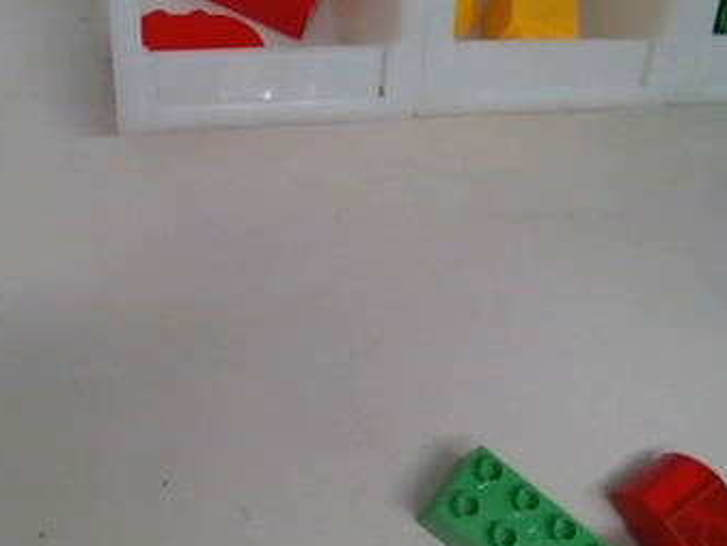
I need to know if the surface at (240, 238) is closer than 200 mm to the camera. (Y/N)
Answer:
N
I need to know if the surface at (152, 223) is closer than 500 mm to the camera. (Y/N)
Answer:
Y
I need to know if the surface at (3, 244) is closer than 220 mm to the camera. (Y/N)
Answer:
N
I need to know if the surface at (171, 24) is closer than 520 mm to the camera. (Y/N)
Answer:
Y
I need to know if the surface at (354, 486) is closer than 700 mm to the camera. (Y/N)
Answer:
Y
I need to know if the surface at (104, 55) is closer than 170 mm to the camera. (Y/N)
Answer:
N
